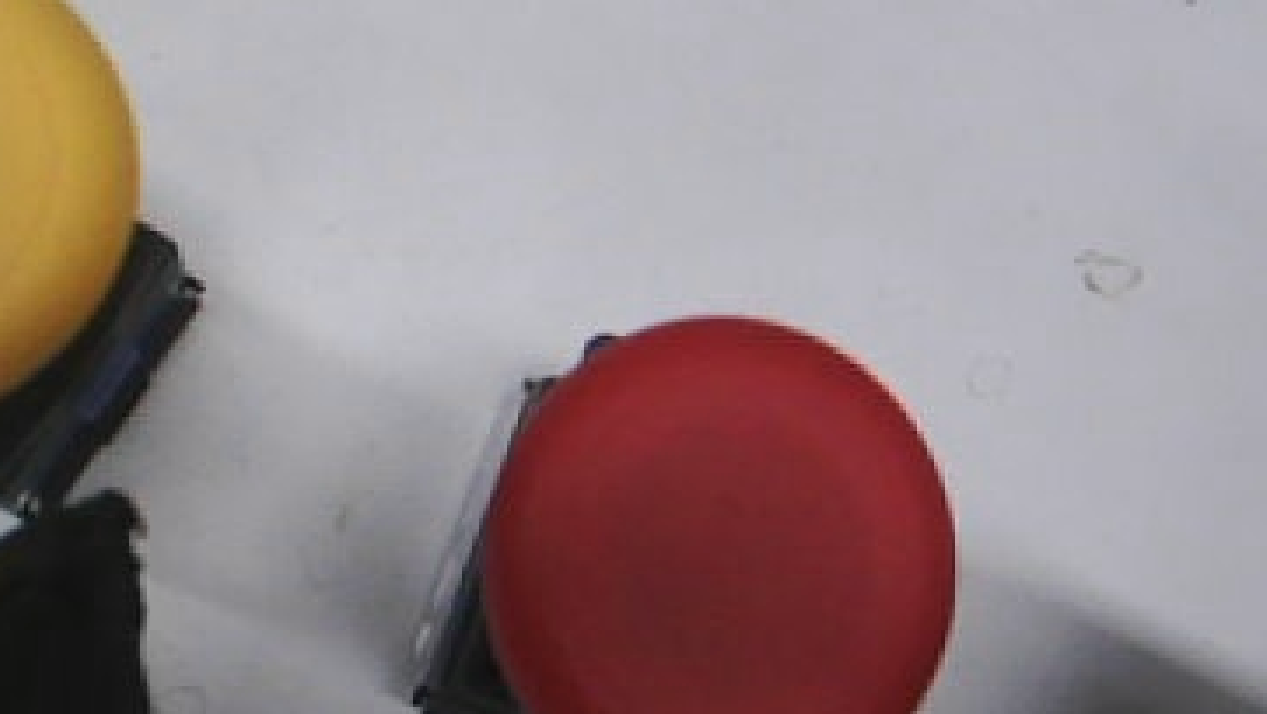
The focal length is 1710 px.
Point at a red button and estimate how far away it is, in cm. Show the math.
Pixel: (715, 523)
Opposite edges: (488, 567), (953, 567)
Span in pixels = 953 - 488 = 465 px
Physical span: about 3.8 cm
Depth = focal length * physical span / span in pixels = 1710 * 3.8 / 465 = 14.0 cm
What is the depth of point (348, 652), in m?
0.20
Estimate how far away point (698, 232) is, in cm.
22.0
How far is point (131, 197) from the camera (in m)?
0.13
